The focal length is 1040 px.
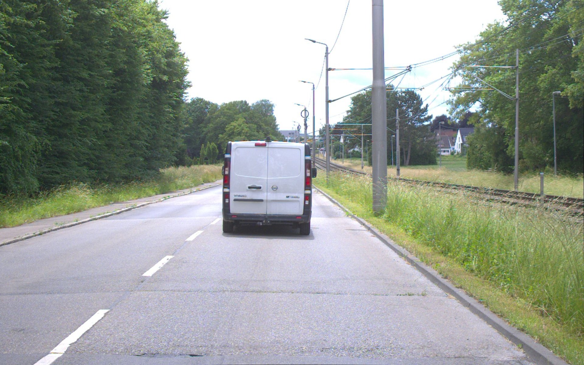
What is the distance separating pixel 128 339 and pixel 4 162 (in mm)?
27915

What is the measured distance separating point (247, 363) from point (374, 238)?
13.9 metres

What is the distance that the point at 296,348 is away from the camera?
28.4 feet

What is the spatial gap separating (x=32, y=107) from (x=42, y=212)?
30.0 feet

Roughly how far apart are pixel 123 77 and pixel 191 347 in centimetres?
4653

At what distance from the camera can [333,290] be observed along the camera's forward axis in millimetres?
12496

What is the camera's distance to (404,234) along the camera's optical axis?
21279mm

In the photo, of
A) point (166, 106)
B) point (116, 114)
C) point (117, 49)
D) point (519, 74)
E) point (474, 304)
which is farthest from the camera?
point (519, 74)

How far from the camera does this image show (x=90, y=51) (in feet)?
148

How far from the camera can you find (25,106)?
34.8 m

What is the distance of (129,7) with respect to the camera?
5126 centimetres

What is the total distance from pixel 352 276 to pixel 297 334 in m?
4.96

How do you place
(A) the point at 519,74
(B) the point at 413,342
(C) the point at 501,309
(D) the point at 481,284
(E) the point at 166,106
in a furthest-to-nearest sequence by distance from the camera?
(A) the point at 519,74 → (E) the point at 166,106 → (D) the point at 481,284 → (C) the point at 501,309 → (B) the point at 413,342

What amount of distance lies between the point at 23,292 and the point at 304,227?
9.48m

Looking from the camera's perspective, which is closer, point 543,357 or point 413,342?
point 543,357

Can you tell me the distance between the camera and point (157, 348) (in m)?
8.59

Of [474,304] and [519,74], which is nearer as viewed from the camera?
[474,304]

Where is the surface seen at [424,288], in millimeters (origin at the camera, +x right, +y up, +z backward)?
(1688, -1364, -13064)

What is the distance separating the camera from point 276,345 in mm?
8760

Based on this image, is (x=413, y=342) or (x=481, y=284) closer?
(x=413, y=342)

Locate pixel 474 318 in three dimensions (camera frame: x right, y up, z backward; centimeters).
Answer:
(185, -139, -1043)

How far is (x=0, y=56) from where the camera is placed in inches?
1253

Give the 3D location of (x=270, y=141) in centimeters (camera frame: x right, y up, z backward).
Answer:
(-38, 74, -2069)
